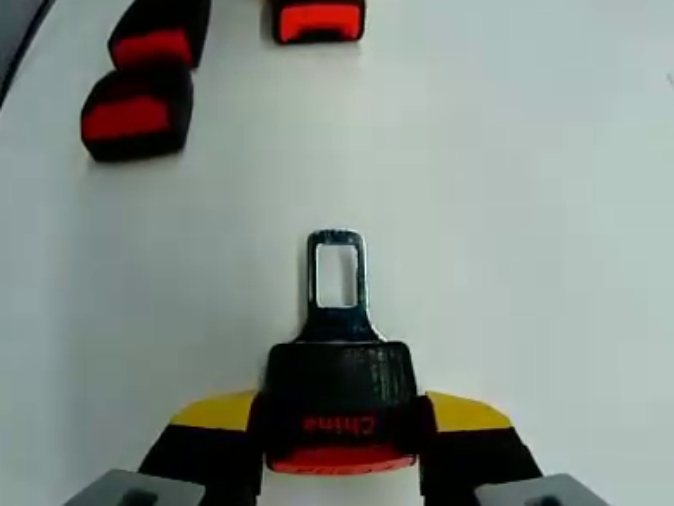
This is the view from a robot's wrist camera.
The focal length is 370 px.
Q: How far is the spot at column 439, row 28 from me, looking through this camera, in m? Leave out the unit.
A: 0.206
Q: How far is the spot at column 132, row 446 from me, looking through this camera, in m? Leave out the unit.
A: 0.128
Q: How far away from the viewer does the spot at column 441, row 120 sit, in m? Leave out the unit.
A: 0.183
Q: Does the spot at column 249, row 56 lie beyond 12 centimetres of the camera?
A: yes
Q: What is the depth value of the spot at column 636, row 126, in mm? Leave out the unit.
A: 202
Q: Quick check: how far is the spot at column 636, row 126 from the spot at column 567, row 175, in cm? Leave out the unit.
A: 11.3
